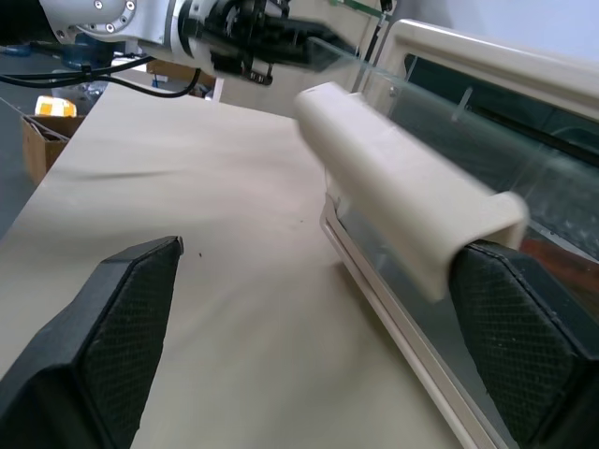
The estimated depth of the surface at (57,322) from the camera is 61 millimeters.
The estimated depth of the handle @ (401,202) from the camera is 106 millimeters.
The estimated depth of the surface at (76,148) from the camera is 379 millimeters.
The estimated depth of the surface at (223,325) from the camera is 228 millimeters.
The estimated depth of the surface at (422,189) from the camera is 104 millimeters.
